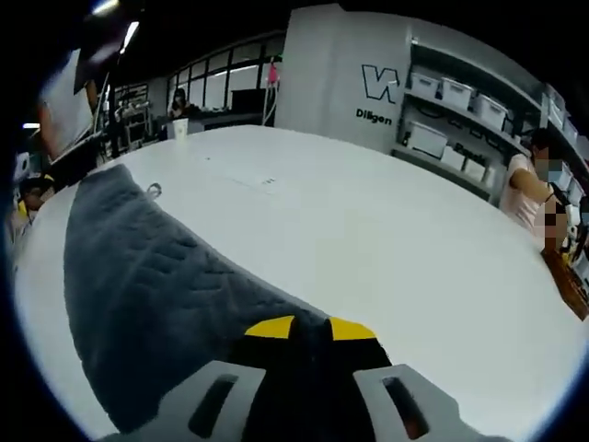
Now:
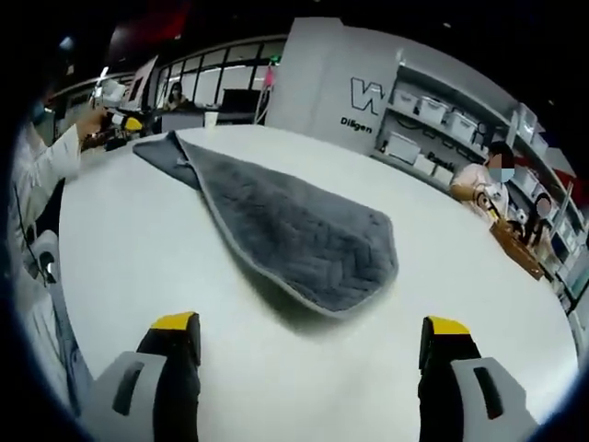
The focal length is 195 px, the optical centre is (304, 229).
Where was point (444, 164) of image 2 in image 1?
[474, 156]
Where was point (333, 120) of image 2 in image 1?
[348, 113]
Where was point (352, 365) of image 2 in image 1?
out of view
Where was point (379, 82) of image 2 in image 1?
[393, 67]
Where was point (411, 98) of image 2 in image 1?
[431, 82]
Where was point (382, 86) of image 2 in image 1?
[397, 71]
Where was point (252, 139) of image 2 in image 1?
[214, 147]
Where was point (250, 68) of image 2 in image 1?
[256, 67]
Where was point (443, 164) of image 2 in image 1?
[473, 156]
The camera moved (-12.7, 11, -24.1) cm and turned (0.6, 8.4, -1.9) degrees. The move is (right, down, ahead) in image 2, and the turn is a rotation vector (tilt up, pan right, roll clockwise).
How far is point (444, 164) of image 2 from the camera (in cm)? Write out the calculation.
Match in image 1: (474, 156)
Lens distortion: too large to triangulate
Estimated depth ≈ 204.9 cm
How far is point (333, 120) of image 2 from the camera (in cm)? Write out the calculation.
Match in image 1: (348, 113)
Lens distortion: too large to triangulate
Estimated depth ≈ 244.6 cm
